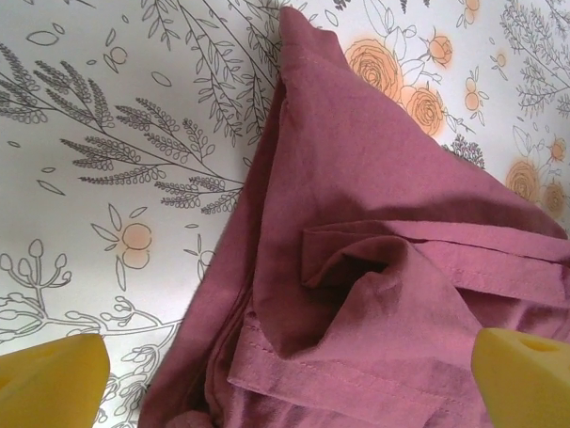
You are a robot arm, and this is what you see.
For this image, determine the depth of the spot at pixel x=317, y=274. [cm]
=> approximately 15.5 centimetres
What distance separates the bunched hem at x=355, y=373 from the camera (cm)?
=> approximately 16.8 centimetres
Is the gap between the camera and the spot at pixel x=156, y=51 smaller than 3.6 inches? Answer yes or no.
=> no
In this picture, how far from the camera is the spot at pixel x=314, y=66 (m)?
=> approximately 0.143 metres
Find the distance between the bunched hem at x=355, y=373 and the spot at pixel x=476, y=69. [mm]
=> approximately 196 millimetres
